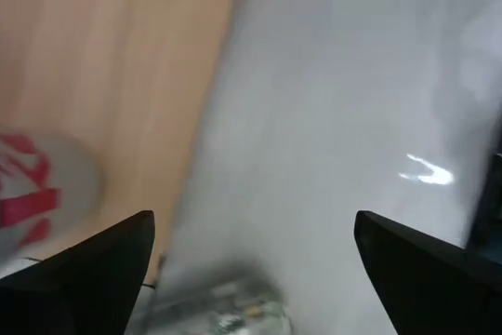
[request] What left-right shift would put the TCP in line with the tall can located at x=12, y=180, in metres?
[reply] 0.093 m left.
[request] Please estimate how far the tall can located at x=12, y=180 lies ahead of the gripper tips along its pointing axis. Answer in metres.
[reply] 0.011 m.
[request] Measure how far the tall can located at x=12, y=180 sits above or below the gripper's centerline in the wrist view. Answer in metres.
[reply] 0.012 m up.
